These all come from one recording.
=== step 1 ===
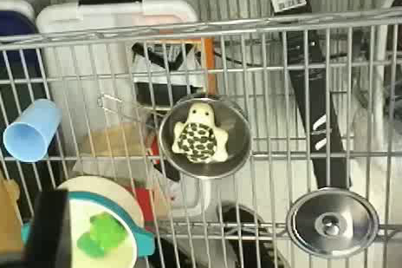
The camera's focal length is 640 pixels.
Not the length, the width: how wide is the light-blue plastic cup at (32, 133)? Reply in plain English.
I'd put it at 4.6 centimetres.
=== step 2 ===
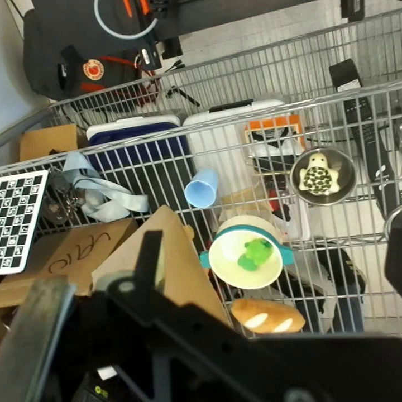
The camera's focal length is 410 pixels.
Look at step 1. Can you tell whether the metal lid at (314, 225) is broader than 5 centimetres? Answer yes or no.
yes
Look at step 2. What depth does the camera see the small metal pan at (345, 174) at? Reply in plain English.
The depth is 61.3 centimetres.
